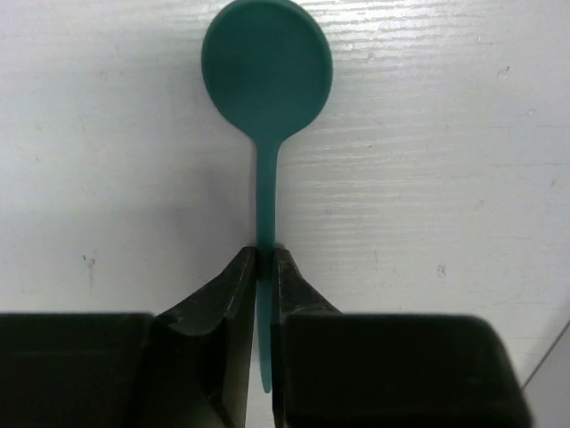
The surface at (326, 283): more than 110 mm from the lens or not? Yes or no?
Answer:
Yes.
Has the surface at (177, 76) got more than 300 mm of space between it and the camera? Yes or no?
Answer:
No.
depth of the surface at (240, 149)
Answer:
131 mm.
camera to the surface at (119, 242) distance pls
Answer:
145 mm.
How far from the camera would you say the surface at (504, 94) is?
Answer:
126 mm.
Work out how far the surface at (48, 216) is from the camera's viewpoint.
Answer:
139 mm.
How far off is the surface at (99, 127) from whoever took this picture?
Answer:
125 mm.
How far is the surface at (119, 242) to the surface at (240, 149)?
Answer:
65 mm.
